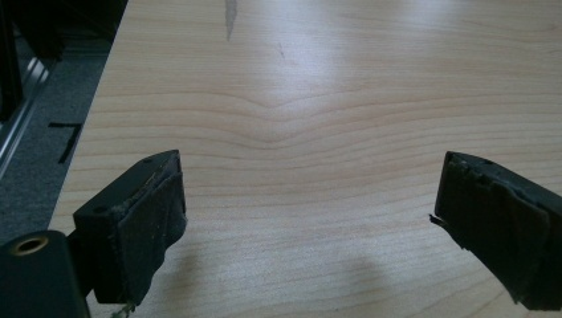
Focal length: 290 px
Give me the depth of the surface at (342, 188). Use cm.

13.2 cm

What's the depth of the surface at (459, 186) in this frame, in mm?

84 mm

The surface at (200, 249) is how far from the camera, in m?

0.108 m

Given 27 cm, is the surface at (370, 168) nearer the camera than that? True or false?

true

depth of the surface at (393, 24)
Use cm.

23.3 cm

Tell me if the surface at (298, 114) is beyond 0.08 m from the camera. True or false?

true

